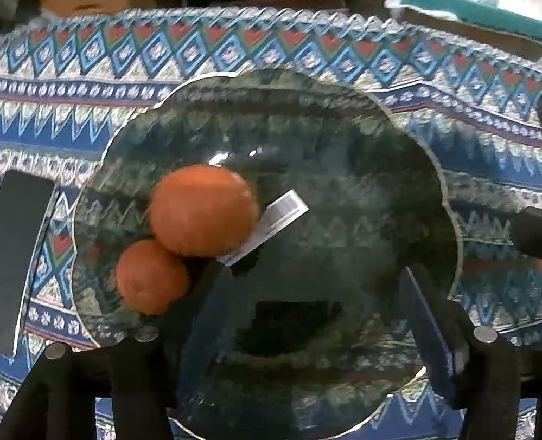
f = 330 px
how far point (96,240) from point (252,367)
Measure in cm. A rough figure will do.
=> 15
Tell me how far into the scene point (202,320) sits, measured from the camera. Measure in cm. A rough figure will do.
=> 9
How much is the distance from point (362,310) to point (202,320) in cm? A rough figure will do.
=> 15
